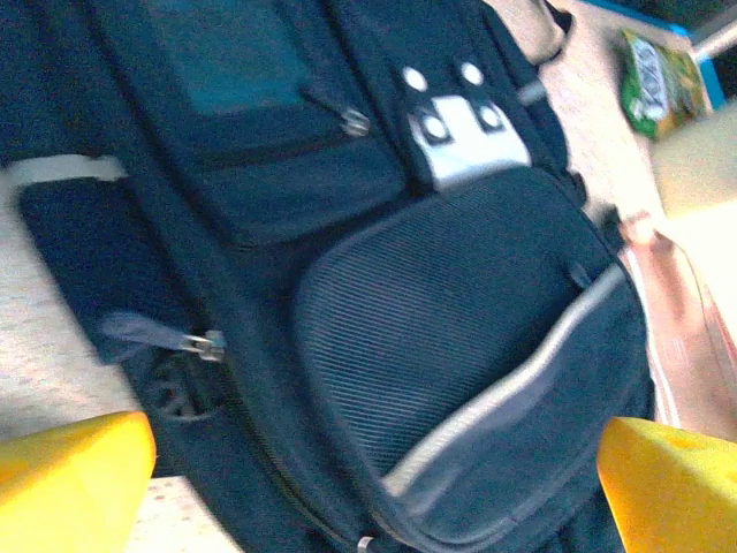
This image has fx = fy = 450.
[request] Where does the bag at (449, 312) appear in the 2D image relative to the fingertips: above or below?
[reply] above
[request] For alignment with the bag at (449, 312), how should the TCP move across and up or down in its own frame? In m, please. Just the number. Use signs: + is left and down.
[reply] -0.037, 0.046
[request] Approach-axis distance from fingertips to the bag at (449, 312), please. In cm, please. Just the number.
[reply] 12.6
